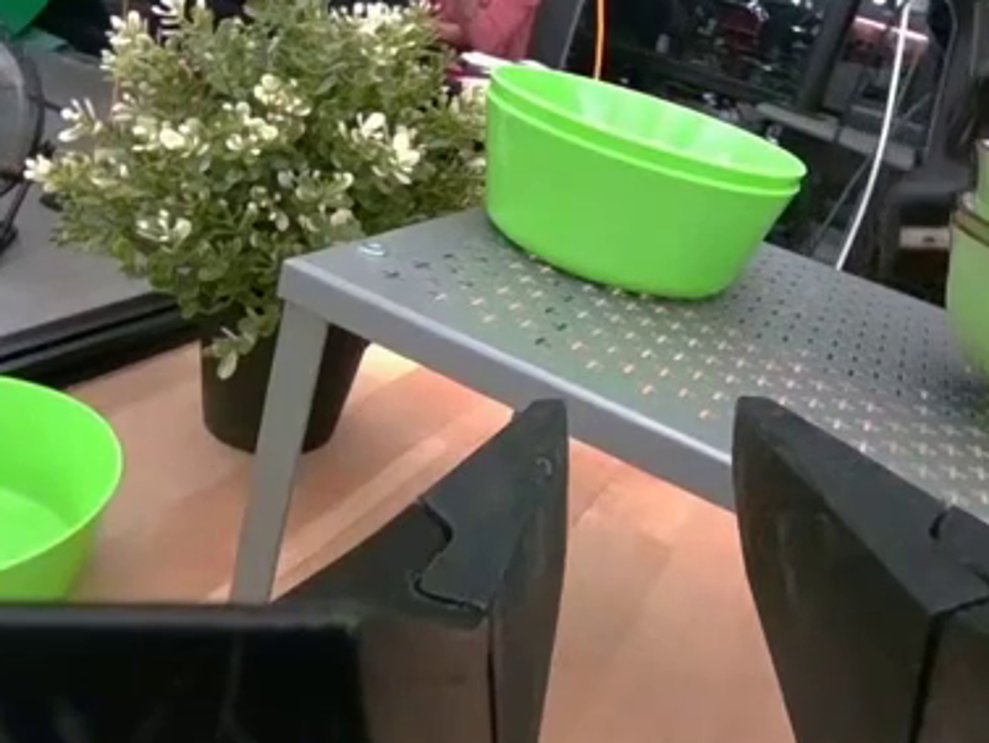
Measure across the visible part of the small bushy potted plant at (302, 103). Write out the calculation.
Physical size ≈ 14.5 cm
Edges: (144, 276), (388, 9)
Size in the image = √((388 − 144)² + (276 − 9)²) = 362 px
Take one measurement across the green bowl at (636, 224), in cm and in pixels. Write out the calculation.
Physical size ≈ 9.4 cm
Edges: (488, 169), (750, 254)
Size in the image = √((750 − 488)² + (254 − 169)²) = 275 px
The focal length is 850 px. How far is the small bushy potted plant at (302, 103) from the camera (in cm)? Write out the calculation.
Depth = focal length × physical size ÷ size in the image = 850 × 14.5 ÷ 362 = 34.0 cm
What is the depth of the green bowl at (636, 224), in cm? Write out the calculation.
Depth = focal length × physical size ÷ size in the image = 850 × 9.4 ÷ 275 = 29.1 cm
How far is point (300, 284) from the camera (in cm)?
23.6
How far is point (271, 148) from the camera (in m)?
0.31
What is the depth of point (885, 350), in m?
0.30
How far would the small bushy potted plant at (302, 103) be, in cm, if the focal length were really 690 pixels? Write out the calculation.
Depth = focal length × physical size ÷ size in the image = 690 × 14.5 ÷ 362 = 27.6 cm
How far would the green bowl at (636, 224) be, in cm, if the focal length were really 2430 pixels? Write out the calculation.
Depth = focal length × physical size ÷ size in the image = 2430 × 9.4 ÷ 275 = 83.1 cm
